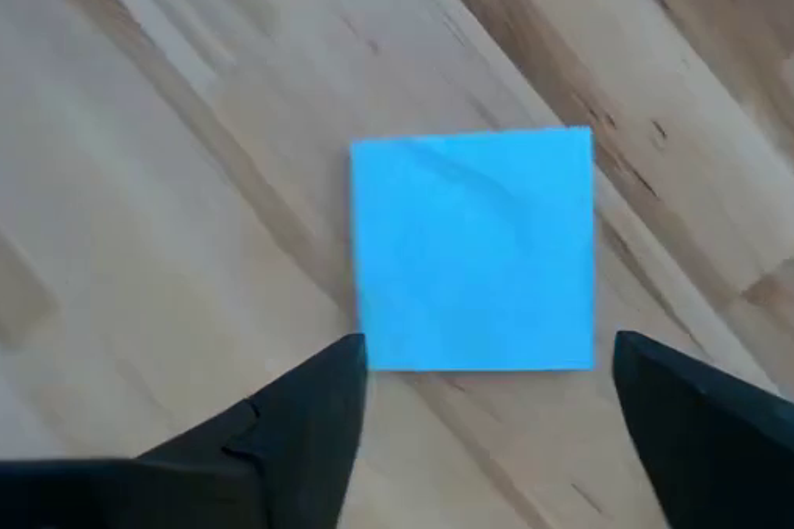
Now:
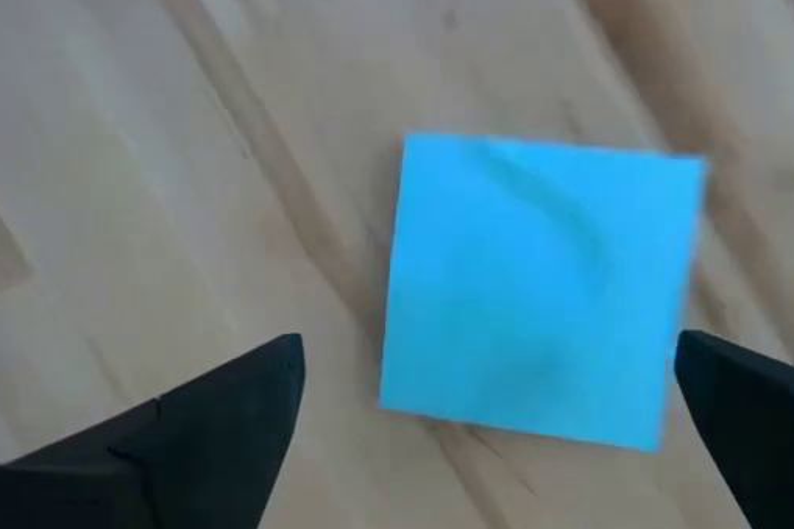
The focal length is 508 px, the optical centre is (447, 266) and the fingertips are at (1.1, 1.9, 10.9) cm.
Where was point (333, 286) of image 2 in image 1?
[309, 275]
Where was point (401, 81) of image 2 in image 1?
[342, 101]
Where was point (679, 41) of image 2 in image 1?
[555, 37]
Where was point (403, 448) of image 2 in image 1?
[389, 398]
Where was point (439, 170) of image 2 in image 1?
[382, 168]
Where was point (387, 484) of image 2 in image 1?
[381, 431]
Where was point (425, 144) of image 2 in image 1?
[369, 149]
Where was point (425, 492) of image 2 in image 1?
[412, 432]
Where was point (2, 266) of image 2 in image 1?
[32, 302]
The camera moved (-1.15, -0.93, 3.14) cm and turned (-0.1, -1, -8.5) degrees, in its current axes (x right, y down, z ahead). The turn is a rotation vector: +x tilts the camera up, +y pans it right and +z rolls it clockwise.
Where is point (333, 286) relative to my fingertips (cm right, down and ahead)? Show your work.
Same point in image 1: (309, 275)
Lens distortion: small
With the camera's turn undone = (309, 275) rotated by (0.1, 1, 8.5) degrees = (319, 254)
Disparity in y = 254 - 286 = -32 px
Pixels from centre = 254 - 266 = -12 px
Depth = (focal length × move down - pixels from centre × move ahead) / disparity = (508 × (-0.93) - (-12) × 3.14) / (-32) = (-472.44 - (-37.68)) / (-32) = -434.76 / (-32) = 13.6 cm
Right of the camera = (x - centre x) × depth / focal length = (333 - 447) × 13.6 / 508 = -3.1 cm
Down from the camera = (y - centre y) × depth / focal length = (286 - 266) × 13.6 / 508 = 0.5 cm
From the fingertips = (right, down, depth) - fingertips = (-3.1, 0.5, 13.6) - (1.1, 1.9, 10.9) = (-4.2, -1.4, 2.7) cm
Would the fingertips close on that exact spot? no
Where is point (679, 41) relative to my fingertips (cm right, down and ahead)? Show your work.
Same point in image 1: (555, 37)
Lens distortion: small
With the camera's turn undone = (555, 37) rotated by (0.1, 1, 8.5) degrees = (597, 54)
Disparity in x = 597 - 679 = -82 px
Pixels from centre = 597 - 447 = 150 px
Depth = (focal length × move right - pixels from centre × move ahead) / disparity = (508 × (-1.15) - 150 × 3.14) / (-82) = (-584.2 - 471) / (-82) = -1055.2 / (-82) = 12.9 cm
Right of the camera = (x - centre x) × depth / focal length = (679 - 447) × 12.9 / 508 = 5.9 cm
Down from the camera = (y - centre y) × depth / focal length = (41 - 266) × 12.9 / 508 = -5.7 cm
From the fingertips = (right, down, depth) - fingertips = (5.9, -5.7, 12.9) - (1.1, 1.9, 10.9) = (4.8, -7.6, 2.0) cm
Would the fingertips close on that exact spot? no
